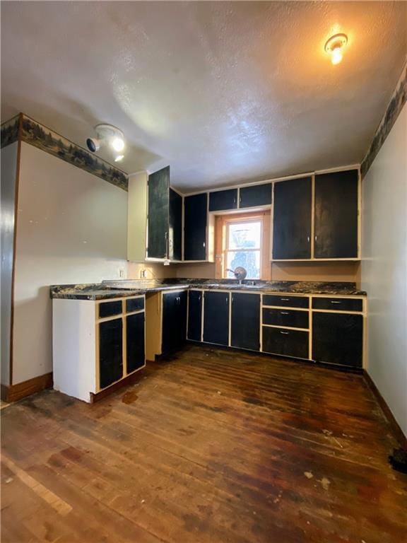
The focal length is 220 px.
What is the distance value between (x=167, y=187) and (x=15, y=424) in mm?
2613

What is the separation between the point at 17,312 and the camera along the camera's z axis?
1921mm

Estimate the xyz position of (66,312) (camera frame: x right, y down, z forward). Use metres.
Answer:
(-1.25, 0.37, 2.01)

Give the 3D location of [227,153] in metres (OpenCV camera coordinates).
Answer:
(0.28, -1.37, 2.58)

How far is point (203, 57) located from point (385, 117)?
5.29 feet

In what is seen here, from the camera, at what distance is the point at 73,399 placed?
6.34 feet

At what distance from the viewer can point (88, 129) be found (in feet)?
6.90

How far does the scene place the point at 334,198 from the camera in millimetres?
2898

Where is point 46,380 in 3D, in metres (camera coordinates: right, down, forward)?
(-1.50, 1.03, 2.10)

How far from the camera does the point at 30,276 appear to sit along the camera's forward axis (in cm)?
201

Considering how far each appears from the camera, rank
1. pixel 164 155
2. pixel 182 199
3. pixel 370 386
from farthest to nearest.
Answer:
pixel 182 199
pixel 164 155
pixel 370 386

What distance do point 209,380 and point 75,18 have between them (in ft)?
9.30

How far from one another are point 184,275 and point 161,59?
3.15 metres

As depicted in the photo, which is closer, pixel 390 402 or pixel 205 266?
pixel 390 402

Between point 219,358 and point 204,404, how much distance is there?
103 cm

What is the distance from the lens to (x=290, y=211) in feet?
10.3

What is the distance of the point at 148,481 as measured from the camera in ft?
3.81

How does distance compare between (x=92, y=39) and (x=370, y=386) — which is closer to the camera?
(x=92, y=39)

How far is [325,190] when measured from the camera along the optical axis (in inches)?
116

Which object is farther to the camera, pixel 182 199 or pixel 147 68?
pixel 182 199

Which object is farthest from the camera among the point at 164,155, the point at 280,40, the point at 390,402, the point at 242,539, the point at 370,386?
the point at 164,155

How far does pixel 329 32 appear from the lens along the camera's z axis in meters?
1.25

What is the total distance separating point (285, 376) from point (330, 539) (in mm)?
1529
